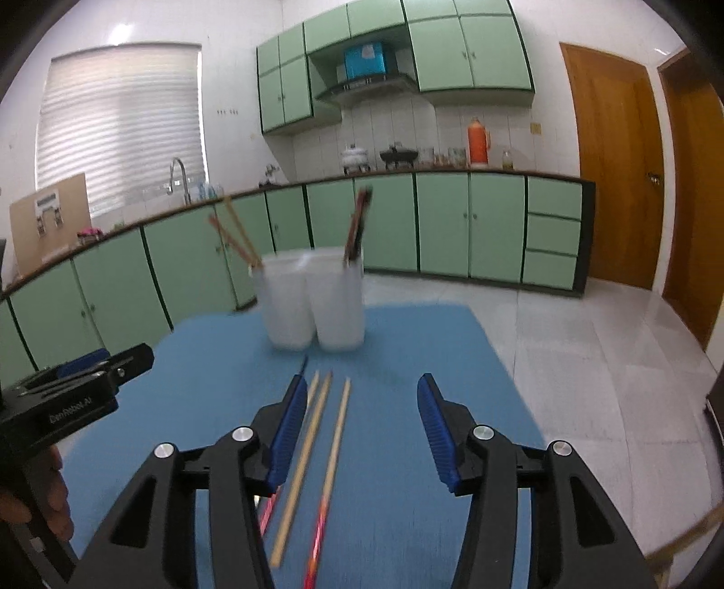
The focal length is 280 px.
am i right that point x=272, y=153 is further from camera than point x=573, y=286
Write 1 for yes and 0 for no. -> 1
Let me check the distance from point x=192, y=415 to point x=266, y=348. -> Point x=266, y=348 lies at a distance from point x=192, y=415 of about 0.16 metres.
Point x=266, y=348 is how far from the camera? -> Point x=266, y=348 has a depth from the camera of 0.40 metres.
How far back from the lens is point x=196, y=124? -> In camera coordinates, point x=196, y=124 has a depth of 1.59 metres.
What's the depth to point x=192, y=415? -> Relative to the camera, point x=192, y=415 sits at a depth of 0.27 metres.
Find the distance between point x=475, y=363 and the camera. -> Judging by eye, point x=475, y=363 is 0.33 metres from the camera.
